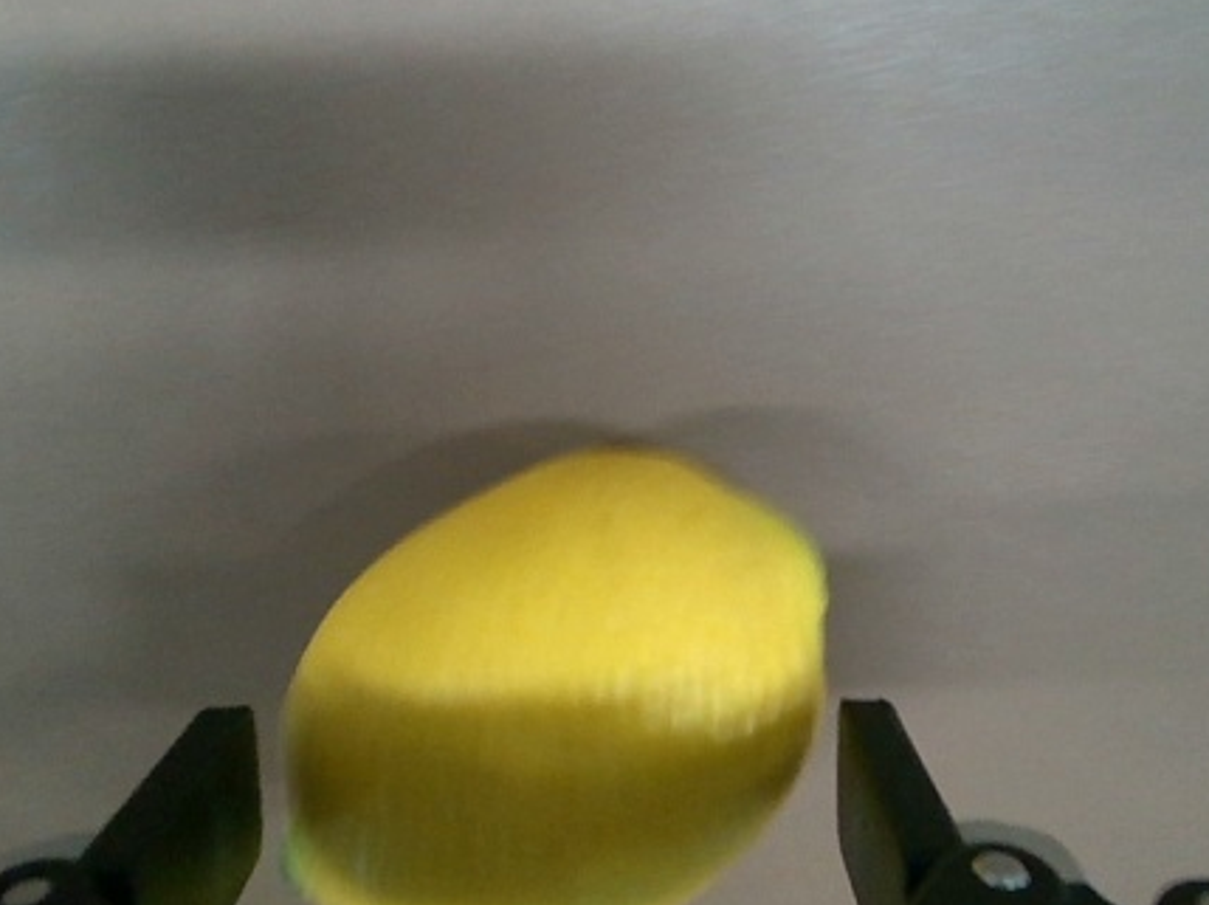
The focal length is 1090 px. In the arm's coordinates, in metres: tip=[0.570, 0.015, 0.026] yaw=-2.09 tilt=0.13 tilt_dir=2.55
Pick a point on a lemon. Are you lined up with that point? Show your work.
Lemon: pixel (553, 745)
Where the gripper would land: (549, 728)
Offset right in the image: about 0.002 m
Offset up in the image: about 0.013 m
Image right, in the arm's axes = (cos(yaw), sin(yaw)) = (cos(-2.09), sin(-2.09)) = (-0.496, -0.868)
Image up, in the arm's axes = (-sin(yaw), cos(yaw)) = (0.868, -0.496)
Move = offset right * image right + offset up * image up = 0.002 * (-0.496, -0.868) + 0.013 * (0.868, -0.496) = (0.010, -0.008) m
New position = tip + move = (0.570, 0.015) + (0.010, -0.008) = (0.580, 0.007) m
Length of the move = sqrt(0.010^2 + (-0.008)^2) = 0.013 m
Lined up (within 0.02 m)? 0.013 < 0.02, so yes
